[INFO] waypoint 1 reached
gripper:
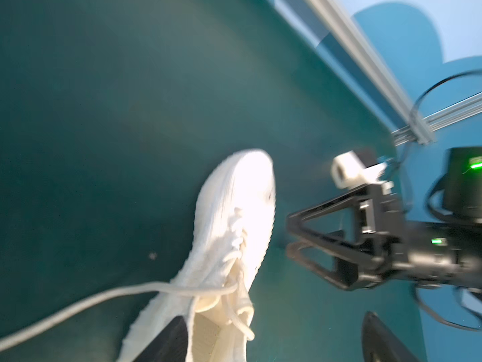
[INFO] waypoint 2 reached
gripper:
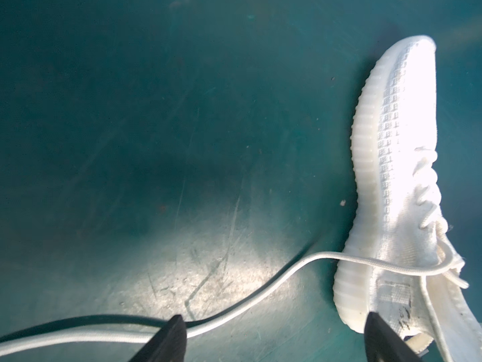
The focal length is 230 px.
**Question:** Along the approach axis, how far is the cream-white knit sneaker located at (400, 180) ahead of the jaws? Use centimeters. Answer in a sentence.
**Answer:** Depth-wise, along the approach, the cream-white knit sneaker located at (400, 180) lies in front of the fingers by 9.1cm.

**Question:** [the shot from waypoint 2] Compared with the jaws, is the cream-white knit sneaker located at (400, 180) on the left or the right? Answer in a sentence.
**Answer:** The cream-white knit sneaker located at (400, 180) lies to the gripper's right.

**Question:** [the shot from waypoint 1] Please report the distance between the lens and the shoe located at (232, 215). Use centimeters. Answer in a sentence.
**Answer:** The image puts the shoe located at (232, 215) at a depth of 20.8cm.

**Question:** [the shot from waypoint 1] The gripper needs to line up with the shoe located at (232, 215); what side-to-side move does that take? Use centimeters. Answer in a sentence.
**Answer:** Lining my fingers up with the shoe located at (232, 215) takes a sideways move of 3.7cm to the left.

